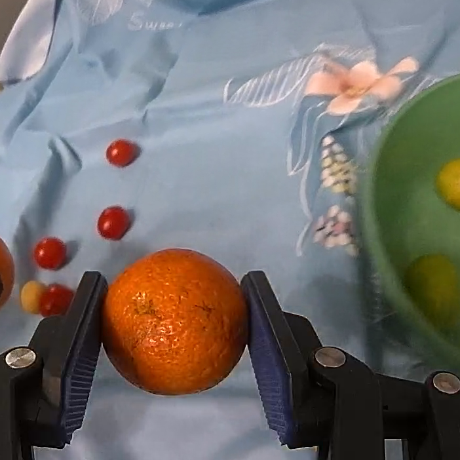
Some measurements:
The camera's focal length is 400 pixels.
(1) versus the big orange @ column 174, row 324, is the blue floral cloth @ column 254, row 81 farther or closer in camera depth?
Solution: farther
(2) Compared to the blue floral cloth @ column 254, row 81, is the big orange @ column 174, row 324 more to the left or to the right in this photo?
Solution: left
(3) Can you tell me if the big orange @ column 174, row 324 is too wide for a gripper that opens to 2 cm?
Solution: yes
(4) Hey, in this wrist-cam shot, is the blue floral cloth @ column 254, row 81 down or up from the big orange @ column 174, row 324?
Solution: up
